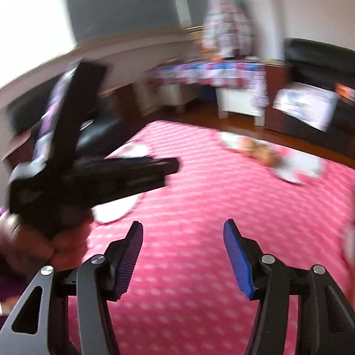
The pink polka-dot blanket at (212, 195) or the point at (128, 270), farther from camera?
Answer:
pink polka-dot blanket at (212, 195)
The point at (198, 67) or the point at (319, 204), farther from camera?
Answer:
point at (198, 67)
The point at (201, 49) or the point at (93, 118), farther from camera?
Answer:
point at (201, 49)
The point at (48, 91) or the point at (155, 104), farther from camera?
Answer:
point at (155, 104)
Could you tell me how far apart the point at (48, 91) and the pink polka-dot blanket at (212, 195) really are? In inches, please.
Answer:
57.2
